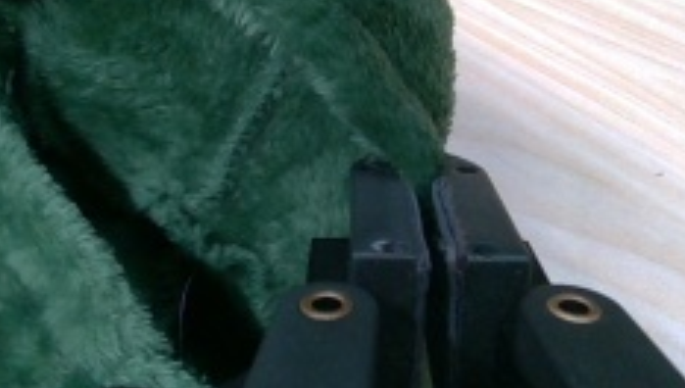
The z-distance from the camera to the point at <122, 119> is 5.4 inches.
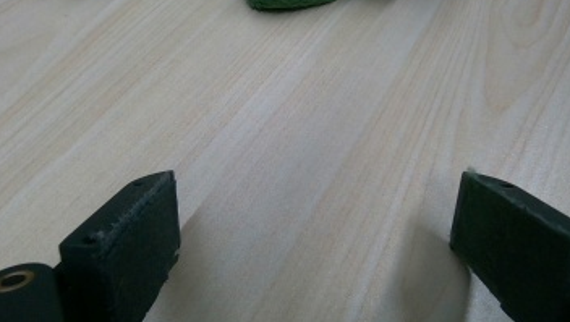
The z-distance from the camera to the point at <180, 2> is 6.1 inches.
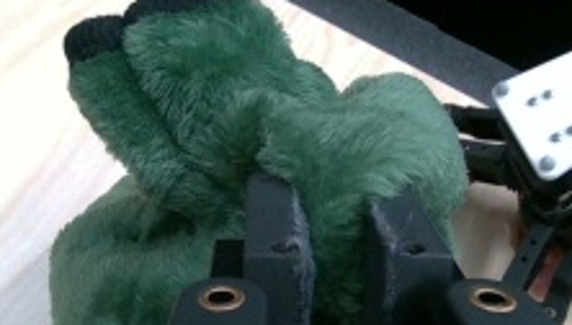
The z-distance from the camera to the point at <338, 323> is 3.7 inches.
